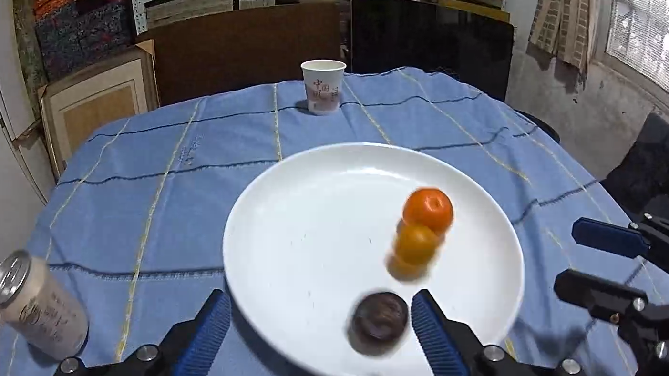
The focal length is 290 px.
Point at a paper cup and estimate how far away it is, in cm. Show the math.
Location: (323, 86)
Edge pixels: (304, 87), (342, 87)
Size in the image = 342 - 304 = 38 px
Physical size ≈ 6.0 cm
Depth = focal length · physical size / size in the image = 290 · 6.0 / 38 = 45.8 cm
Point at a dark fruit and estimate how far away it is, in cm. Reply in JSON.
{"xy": [379, 323], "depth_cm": 17.8}
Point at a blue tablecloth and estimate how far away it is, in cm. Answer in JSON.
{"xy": [143, 192], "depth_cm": 32.4}
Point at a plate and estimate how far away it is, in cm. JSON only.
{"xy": [305, 211], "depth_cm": 28.2}
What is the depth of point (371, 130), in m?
0.43
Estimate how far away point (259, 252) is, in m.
0.24
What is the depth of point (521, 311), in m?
0.20
